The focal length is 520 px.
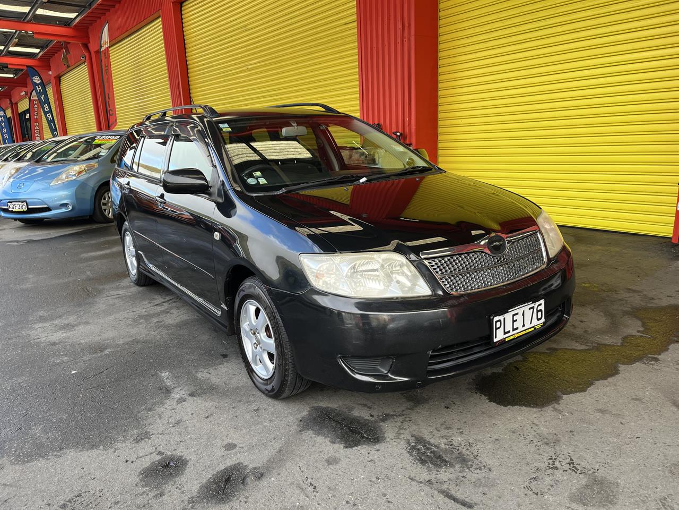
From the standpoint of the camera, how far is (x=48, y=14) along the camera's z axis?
16609 mm

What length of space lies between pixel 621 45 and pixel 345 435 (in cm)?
522

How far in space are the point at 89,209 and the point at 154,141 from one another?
5778 millimetres

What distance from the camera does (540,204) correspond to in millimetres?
6559

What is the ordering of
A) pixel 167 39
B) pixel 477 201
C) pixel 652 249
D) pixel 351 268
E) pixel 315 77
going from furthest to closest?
pixel 167 39 > pixel 315 77 > pixel 652 249 > pixel 477 201 > pixel 351 268

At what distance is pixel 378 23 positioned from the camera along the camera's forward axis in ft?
24.3

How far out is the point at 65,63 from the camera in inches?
860

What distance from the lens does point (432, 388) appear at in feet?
9.16

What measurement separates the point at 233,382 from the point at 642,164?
4.91 metres

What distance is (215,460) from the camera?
2.29 meters

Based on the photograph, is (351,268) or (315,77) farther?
(315,77)

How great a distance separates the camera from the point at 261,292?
2594 mm

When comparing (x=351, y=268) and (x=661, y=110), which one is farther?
(x=661, y=110)

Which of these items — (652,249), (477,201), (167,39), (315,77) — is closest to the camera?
(477,201)

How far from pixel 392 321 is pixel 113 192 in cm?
390

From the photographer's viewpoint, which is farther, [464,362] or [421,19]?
[421,19]

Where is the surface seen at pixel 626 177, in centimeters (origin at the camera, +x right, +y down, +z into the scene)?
(314, -85, 570)

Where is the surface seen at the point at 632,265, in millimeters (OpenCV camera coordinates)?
(2638, 98, 4691)

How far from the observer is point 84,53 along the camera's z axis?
1898cm

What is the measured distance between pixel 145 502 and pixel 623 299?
3.48m

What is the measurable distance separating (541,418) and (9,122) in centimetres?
4655

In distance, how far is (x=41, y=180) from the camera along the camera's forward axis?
877 cm

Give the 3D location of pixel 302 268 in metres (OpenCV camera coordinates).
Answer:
(-0.17, 0.06, 2.34)
